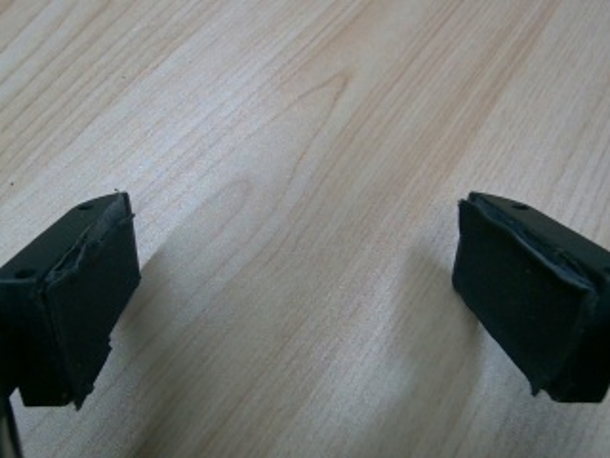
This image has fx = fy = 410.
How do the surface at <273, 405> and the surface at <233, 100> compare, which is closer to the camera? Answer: The nearer one is the surface at <273, 405>.
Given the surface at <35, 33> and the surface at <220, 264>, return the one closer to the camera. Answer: The surface at <220, 264>, by the look of it.
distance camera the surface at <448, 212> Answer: It's 11.2 centimeters away.
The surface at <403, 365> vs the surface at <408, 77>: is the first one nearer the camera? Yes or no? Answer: Yes
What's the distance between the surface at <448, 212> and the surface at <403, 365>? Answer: 4.2 centimeters or so.
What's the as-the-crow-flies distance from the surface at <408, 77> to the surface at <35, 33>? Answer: That's roughly 12.2 centimeters.
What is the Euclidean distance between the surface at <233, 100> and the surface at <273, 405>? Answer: 8.5 centimeters
